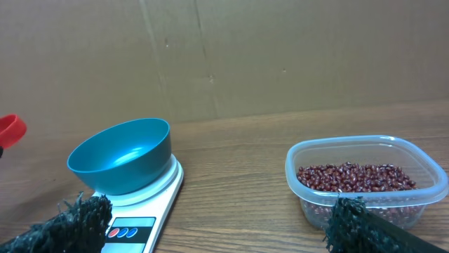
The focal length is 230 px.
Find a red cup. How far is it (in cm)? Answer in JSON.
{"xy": [12, 126], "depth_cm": 36.5}
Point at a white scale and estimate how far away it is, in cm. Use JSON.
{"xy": [142, 206], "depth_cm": 34.4}
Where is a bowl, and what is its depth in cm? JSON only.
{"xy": [105, 154], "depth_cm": 43.4}
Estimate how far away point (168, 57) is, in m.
0.61
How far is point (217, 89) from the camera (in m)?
0.62
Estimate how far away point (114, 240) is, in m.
0.30
